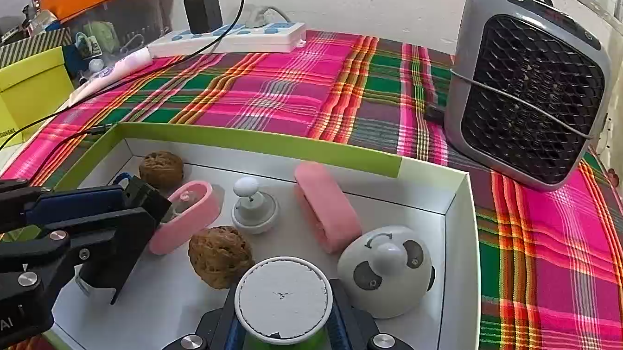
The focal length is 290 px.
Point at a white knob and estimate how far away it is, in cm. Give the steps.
Location: (254, 209)
Opposite edges: (253, 234), (257, 179)
Apparent span = √((257 - 253)² + (234 - 179)²) = 55 px
Real span ≈ 2.8 cm
Depth = focal length × real span / apparent span = 290 × 2.8 / 55 = 14.8 cm
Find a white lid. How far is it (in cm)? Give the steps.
Location: (283, 299)
Opposite edges: (233, 301), (333, 301)
Apparent span = 333 - 233 = 100 px
Real span ≈ 3.4 cm
Depth = focal length × real span / apparent span = 290 × 3.4 / 100 = 9.9 cm
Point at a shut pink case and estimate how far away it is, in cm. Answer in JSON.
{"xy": [325, 207], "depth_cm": 13.3}
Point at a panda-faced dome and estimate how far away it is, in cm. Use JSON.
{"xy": [385, 271], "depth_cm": 11.0}
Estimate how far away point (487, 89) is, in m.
0.13
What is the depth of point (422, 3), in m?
0.33
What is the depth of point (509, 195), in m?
0.15
